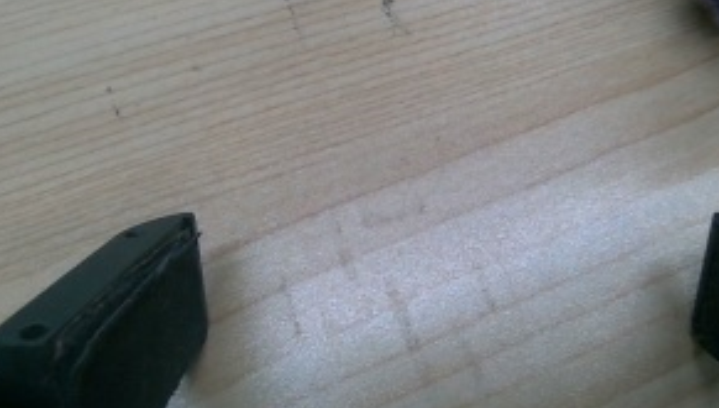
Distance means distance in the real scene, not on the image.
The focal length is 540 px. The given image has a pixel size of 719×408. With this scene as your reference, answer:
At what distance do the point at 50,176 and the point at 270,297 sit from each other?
55mm

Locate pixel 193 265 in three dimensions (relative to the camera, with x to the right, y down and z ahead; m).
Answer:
(-0.026, 0.010, 0.085)

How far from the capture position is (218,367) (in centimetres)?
10.1

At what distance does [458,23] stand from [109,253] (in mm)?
87

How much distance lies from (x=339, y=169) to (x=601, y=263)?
5.5 cm

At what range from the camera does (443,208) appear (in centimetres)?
10.8

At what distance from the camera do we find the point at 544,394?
9.4 centimetres

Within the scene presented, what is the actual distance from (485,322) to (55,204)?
9.0cm

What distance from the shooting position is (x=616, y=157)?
108mm

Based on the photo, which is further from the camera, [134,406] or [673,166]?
[673,166]

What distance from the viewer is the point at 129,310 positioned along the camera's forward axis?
0.068 m

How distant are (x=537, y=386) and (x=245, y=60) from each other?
0.299 feet

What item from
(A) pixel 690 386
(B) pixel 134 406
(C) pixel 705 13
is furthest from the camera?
(C) pixel 705 13

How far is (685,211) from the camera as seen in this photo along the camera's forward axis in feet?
0.339

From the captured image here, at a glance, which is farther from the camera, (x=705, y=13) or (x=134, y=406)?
(x=705, y=13)

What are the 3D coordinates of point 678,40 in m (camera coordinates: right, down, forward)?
(0.072, -0.037, 0.116)

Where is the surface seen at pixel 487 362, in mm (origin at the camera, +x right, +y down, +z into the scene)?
(24, 29, 97)

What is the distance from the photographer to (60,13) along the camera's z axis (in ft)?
0.424

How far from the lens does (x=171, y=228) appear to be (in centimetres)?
8.3

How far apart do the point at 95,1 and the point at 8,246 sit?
0.196 ft

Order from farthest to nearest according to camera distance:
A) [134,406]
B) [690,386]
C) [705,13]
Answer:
[705,13]
[690,386]
[134,406]

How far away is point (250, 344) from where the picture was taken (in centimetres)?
10.2
